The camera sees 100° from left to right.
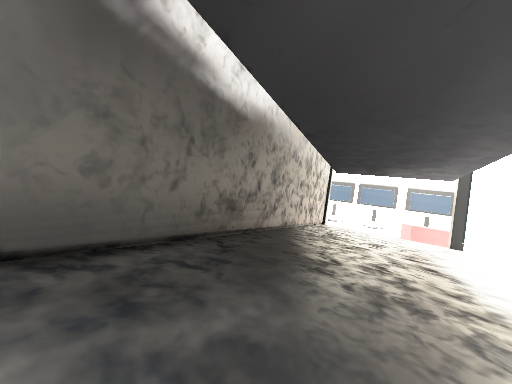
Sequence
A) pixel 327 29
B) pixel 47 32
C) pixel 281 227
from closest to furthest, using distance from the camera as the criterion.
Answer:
pixel 47 32, pixel 327 29, pixel 281 227

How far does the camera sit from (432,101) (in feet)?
1.462

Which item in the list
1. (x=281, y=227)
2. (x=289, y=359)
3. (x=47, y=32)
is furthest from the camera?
(x=281, y=227)

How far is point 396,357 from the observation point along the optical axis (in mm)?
168

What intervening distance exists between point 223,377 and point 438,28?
0.438 m

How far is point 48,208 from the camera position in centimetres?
23.7

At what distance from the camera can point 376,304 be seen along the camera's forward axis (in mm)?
265

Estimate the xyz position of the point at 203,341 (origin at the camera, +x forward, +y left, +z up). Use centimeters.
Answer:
(15.3, 3.7, -10.6)

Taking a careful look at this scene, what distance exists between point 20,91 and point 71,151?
6.6 cm

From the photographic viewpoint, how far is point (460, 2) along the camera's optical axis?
0.800 feet

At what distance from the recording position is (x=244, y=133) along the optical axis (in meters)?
0.547

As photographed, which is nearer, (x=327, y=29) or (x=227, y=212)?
(x=327, y=29)

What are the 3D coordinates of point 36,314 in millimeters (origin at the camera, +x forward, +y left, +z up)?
(154, 156, -87)

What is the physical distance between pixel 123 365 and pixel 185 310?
0.066m

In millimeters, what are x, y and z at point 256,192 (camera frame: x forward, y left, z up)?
(638, -1, -1)

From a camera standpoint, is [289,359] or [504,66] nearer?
[289,359]

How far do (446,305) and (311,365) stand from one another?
0.907 ft

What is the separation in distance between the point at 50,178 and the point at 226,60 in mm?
380

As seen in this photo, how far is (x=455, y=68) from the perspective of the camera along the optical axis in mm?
345

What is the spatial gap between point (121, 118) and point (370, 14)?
1.153 feet

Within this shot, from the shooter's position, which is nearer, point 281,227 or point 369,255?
point 369,255

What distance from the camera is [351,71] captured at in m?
0.391

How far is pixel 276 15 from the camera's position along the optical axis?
11.75 inches
